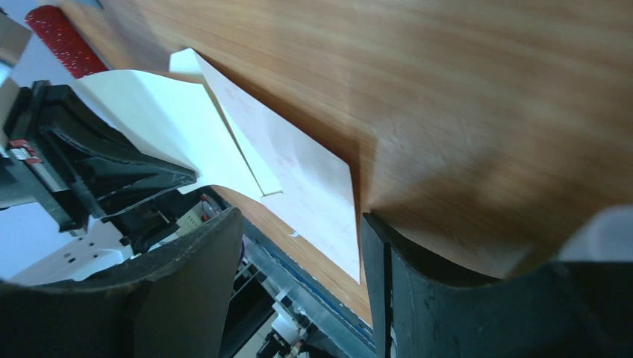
Q1. I need the depth offset of the spot at pixel (98, 143) relative to the envelope at (313, 180), please. Reply in plain English.
A1. The depth of the spot at pixel (98, 143) exceeds that of the envelope at (313, 180) by 7 cm.

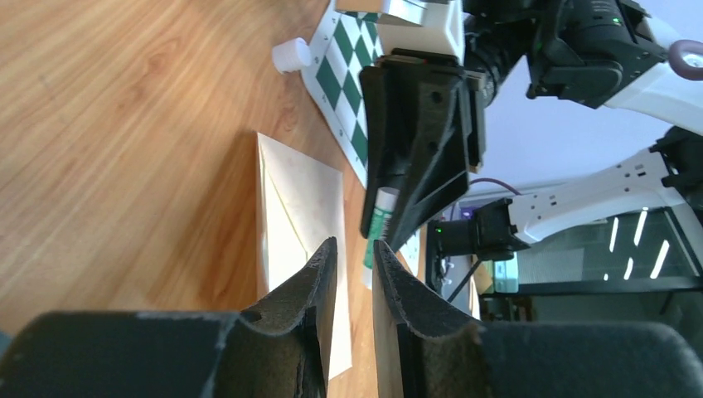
Q2. I need the depth offset of the glue stick at (380, 224) relative to the spot at pixel (307, 283), please. Reply in plain English.
A2. The depth of the glue stick at (380, 224) exceeds that of the spot at pixel (307, 283) by 16 cm.

